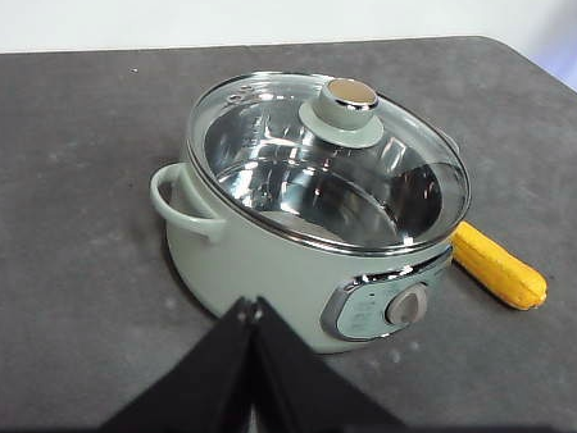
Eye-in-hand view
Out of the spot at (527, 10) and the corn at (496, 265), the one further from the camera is the spot at (527, 10).
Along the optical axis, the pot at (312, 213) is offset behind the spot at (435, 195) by 8.4 centimeters.
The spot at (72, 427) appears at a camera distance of 40.3 centimeters.
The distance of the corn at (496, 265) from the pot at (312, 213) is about 18.6 centimeters.
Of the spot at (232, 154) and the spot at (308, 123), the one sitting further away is the spot at (232, 154).
